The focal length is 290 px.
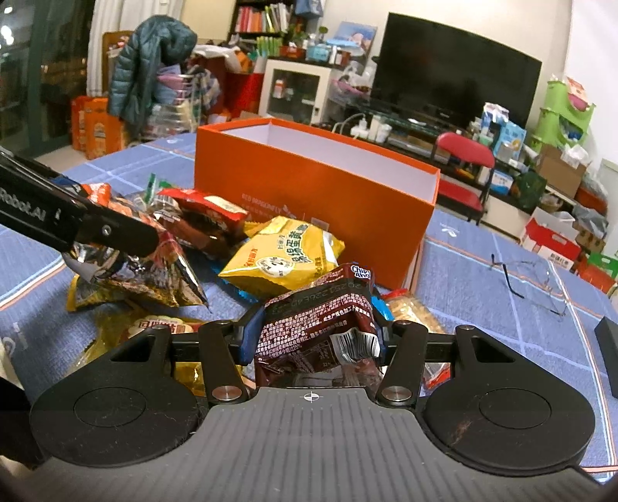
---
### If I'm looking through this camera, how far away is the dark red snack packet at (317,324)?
Around 4.2 inches.

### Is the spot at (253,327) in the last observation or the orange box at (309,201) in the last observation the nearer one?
I'd say the spot at (253,327) in the last observation.

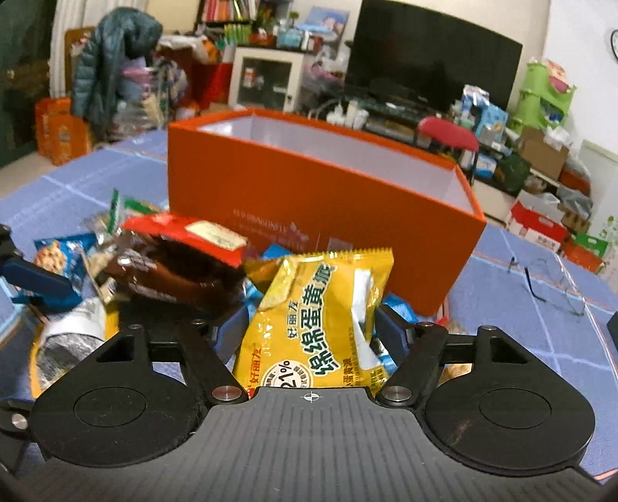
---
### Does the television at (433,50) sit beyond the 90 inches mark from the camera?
no

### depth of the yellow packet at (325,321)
The camera is 4.8 inches from the yellow packet at (325,321).

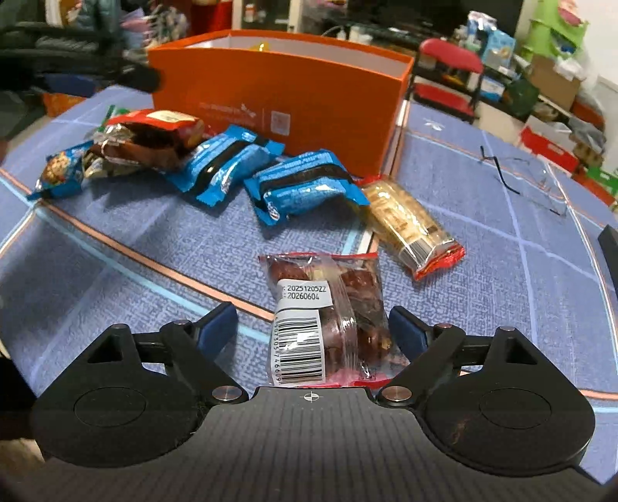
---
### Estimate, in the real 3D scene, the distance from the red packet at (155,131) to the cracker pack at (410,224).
It's about 8.5 inches.

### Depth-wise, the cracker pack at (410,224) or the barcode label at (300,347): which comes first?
The barcode label sits closer.

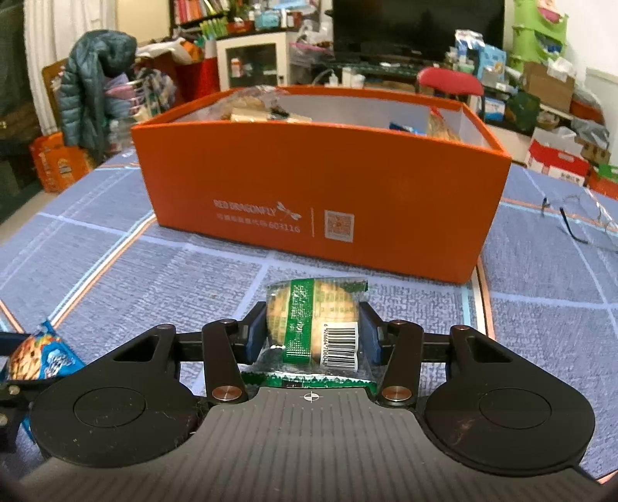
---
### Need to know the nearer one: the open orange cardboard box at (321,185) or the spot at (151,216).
The open orange cardboard box at (321,185) is nearer.

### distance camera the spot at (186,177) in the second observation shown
9.9 inches, roughly.

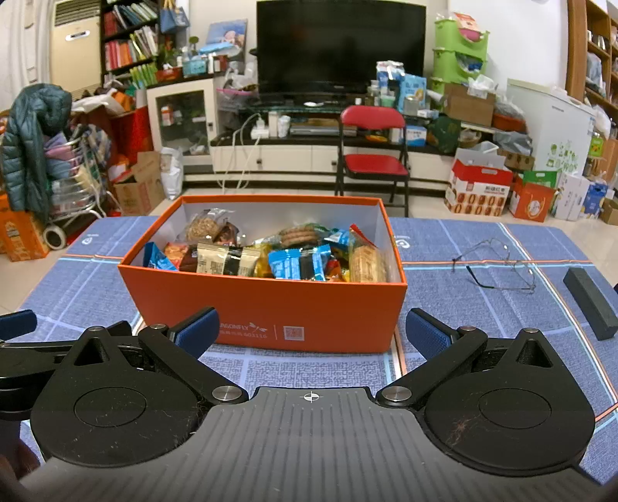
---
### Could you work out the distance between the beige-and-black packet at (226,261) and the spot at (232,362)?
It comes to 4.3 inches.

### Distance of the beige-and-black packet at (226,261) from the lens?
The depth is 11.3 inches.

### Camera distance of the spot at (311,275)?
11.3 inches.

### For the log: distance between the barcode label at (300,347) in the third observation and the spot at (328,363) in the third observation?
Estimated: 0.6 inches.

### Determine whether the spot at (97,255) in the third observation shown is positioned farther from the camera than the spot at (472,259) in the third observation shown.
no

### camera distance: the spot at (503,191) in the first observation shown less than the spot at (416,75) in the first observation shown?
yes

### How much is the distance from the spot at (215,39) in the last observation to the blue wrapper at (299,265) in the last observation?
About 84.5 inches.

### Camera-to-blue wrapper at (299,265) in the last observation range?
It's about 11.9 inches away.

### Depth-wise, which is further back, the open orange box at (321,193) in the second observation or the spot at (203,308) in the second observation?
I'd go with the open orange box at (321,193) in the second observation.

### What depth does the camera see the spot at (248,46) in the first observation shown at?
The camera is 73.6 inches from the spot at (248,46) in the first observation shown.

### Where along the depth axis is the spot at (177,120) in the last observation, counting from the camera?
62.8 inches from the camera.

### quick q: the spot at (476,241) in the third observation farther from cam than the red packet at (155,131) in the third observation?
yes

